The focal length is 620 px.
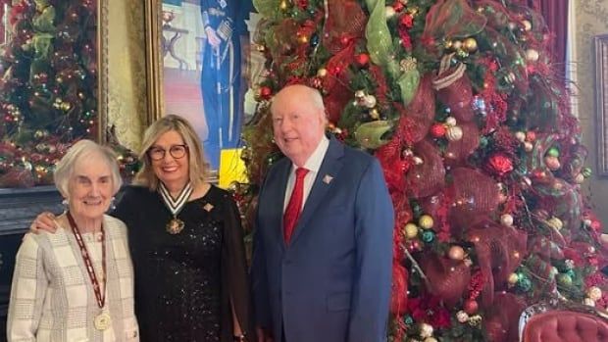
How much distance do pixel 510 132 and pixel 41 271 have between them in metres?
2.00

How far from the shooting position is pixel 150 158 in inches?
85.4

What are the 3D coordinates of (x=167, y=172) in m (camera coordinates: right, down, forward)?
(-0.47, 0.01, 2.12)

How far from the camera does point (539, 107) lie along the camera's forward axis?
2852mm

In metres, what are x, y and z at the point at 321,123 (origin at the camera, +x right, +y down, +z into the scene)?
(0.06, -0.16, 2.15)

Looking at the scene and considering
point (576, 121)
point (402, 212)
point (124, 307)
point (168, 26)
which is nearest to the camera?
point (124, 307)

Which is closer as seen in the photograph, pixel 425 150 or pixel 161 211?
pixel 161 211

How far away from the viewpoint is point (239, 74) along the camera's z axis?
4242mm

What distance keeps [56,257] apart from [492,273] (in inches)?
68.9

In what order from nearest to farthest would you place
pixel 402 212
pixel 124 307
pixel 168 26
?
pixel 124 307, pixel 402 212, pixel 168 26

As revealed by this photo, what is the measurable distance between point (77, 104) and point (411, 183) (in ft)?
6.03

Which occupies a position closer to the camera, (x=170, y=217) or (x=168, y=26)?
(x=170, y=217)

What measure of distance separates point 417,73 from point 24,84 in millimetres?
1914

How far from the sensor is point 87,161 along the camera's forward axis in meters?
1.94

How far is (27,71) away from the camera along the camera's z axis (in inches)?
120

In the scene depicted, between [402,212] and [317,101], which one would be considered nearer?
[317,101]

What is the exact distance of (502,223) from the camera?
2641 mm

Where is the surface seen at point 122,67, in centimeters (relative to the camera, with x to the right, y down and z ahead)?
(-107, -61, 361)

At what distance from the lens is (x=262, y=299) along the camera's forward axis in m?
2.29

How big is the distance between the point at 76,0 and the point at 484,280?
8.10 ft

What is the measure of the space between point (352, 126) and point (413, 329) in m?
0.88

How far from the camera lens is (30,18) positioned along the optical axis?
10.0 ft

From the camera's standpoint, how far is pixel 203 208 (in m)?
2.17
